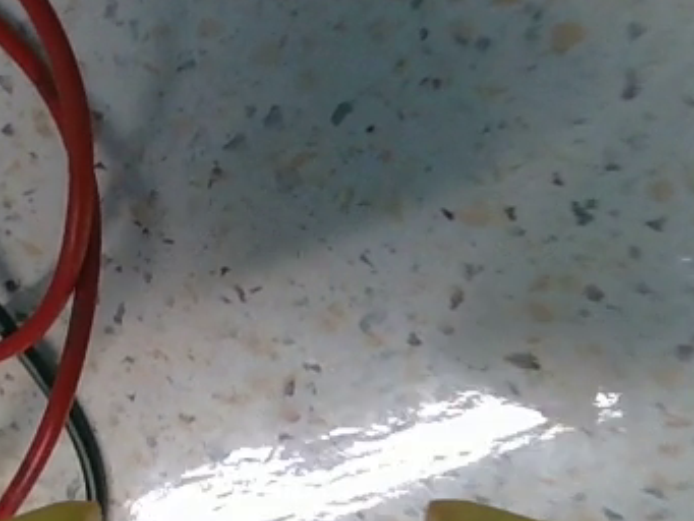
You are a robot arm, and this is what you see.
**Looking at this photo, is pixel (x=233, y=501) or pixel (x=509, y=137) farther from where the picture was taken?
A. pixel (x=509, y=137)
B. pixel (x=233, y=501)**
B

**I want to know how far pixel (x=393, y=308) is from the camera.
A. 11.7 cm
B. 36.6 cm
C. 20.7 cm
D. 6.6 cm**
A

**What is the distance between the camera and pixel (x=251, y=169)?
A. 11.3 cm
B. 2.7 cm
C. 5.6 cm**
A

